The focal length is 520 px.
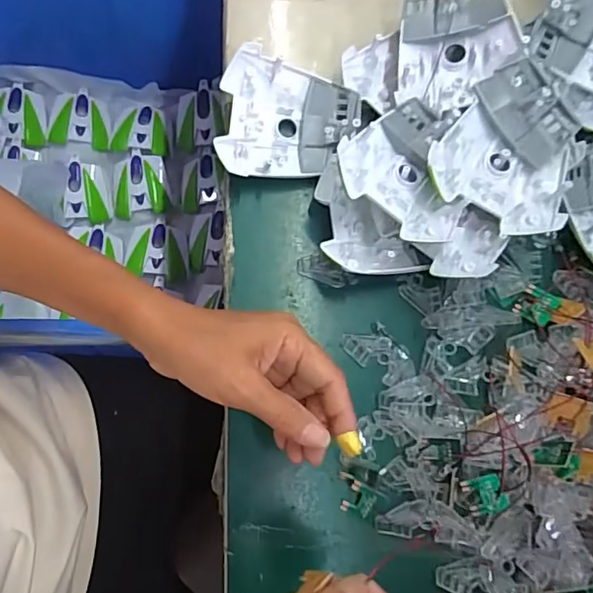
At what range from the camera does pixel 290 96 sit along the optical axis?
1.424 ft

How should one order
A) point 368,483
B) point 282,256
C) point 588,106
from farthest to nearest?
point 588,106 > point 282,256 > point 368,483

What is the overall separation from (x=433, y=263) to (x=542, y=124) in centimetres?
13.3

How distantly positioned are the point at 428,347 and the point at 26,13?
668 millimetres

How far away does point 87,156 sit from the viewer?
78.6 centimetres

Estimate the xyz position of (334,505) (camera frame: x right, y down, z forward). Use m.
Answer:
(0.025, 0.153, 0.372)

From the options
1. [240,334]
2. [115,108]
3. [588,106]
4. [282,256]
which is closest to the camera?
[240,334]

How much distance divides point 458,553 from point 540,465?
0.08m

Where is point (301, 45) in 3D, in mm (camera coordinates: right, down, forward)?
(0, -215, 472)

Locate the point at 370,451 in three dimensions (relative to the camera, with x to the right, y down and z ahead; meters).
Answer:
(0.052, 0.115, 0.382)

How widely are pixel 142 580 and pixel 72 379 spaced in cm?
21.6

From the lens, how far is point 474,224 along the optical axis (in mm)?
415

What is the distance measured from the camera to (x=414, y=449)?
1.232ft

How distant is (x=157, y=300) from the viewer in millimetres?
298

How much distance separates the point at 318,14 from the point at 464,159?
0.19 m

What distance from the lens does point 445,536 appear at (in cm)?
36.7

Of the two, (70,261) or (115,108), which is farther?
(115,108)

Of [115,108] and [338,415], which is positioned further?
[115,108]

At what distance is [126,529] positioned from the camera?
0.52 m

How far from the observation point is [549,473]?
373 mm

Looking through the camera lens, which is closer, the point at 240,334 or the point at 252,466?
the point at 240,334

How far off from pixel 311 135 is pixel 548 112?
17.1 cm

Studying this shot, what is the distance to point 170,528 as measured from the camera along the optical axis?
532 millimetres
